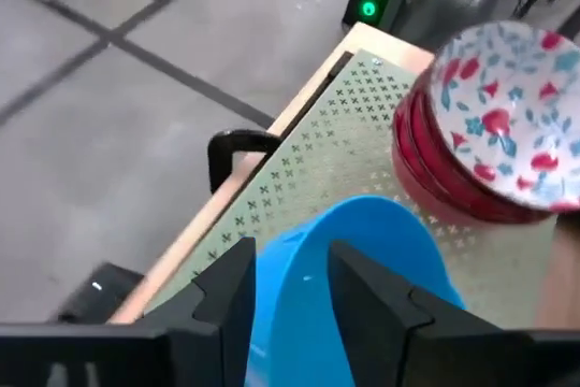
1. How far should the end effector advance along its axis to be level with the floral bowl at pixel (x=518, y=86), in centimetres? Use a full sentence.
The along-axis distance from the fingertips to the floral bowl at pixel (x=518, y=86) works out to 15.2 centimetres.
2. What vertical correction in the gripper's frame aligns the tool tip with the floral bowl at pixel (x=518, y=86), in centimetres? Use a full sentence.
The up/down offset of the floral bowl at pixel (x=518, y=86) from the tool axis, in the end effector's frame, is 4.6 centimetres up.
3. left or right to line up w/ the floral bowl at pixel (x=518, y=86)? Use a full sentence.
Measured against the claw, the floral bowl at pixel (x=518, y=86) lies right.
